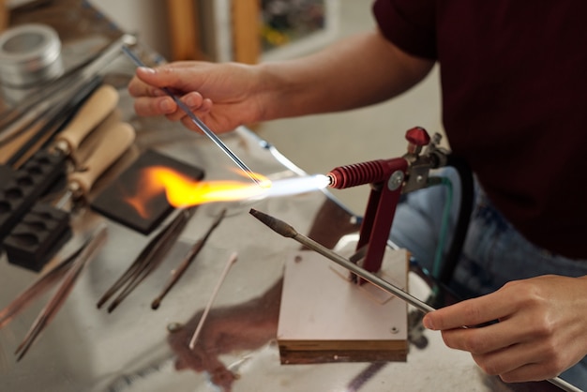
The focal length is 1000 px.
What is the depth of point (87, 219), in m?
1.20
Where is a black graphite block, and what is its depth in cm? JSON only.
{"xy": [135, 188], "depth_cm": 122.2}
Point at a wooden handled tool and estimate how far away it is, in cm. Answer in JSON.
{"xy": [102, 157], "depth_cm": 125.1}
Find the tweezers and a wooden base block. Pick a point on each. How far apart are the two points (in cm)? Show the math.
Tweezers: pixel (147, 260), depth ≈ 113.7 cm
Wooden base block: pixel (340, 312), depth ≈ 104.3 cm
Gap in the image plane ≈ 22.2 cm
Depth gap = 113.7 − 104.3 = 9.4 cm
Total distance = √(gap in the image plane² + depth gap²) = √(22.2² + 9.4²) = 24.1 cm
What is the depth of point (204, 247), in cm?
115.5
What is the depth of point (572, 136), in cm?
109.1
